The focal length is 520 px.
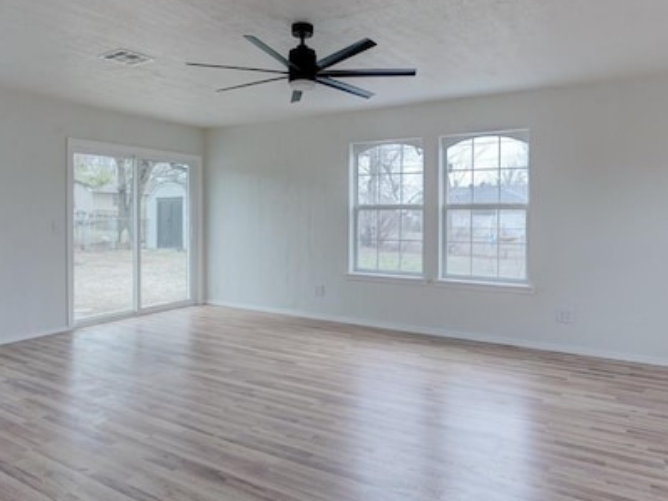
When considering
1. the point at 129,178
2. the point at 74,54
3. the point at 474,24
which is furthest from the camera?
the point at 129,178

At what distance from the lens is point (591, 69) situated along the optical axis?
442cm

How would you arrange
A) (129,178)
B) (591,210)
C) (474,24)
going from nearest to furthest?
(474,24) < (591,210) < (129,178)

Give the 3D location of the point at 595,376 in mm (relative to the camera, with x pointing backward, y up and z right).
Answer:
(-4372, -1036, 2169)

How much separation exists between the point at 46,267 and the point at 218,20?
378cm

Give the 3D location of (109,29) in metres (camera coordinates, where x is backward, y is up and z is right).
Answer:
(-3.55, 1.52, -1.54)

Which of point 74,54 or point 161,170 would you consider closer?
point 74,54

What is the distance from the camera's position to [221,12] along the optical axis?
3.21 meters

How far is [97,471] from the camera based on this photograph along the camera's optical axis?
2795mm

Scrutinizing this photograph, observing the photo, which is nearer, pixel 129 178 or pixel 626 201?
pixel 626 201

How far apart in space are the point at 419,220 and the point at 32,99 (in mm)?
4380

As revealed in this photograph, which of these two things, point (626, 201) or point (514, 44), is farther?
point (626, 201)

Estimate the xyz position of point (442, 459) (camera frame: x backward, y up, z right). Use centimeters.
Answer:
(-291, -114, 60)

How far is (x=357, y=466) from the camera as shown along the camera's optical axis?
2840 millimetres

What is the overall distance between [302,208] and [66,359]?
10.6 feet

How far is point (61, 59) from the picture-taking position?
13.9 feet

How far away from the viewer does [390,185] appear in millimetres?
6221

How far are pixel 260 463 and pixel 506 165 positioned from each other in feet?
12.9

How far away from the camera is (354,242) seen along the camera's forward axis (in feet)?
21.3

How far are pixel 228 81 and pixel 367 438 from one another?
3.41 meters

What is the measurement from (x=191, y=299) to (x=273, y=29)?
5024 millimetres

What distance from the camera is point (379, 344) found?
546 cm

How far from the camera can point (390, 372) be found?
14.7 feet
